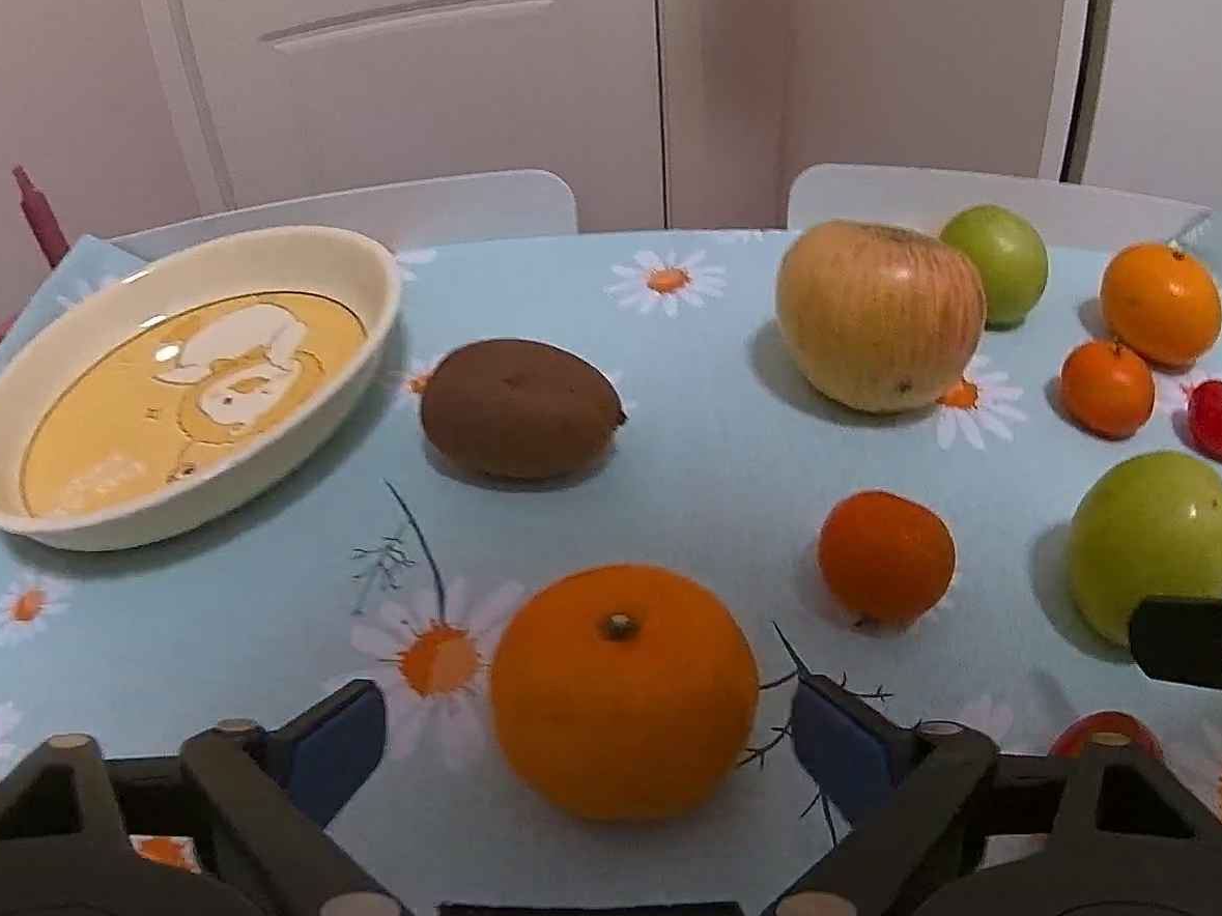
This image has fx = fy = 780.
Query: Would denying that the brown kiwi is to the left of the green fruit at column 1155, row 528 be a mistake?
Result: yes
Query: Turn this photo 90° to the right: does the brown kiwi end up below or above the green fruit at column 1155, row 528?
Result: above
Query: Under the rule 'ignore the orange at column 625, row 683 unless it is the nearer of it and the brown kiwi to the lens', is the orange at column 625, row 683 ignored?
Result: no
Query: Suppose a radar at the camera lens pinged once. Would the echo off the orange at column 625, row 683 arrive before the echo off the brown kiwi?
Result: yes
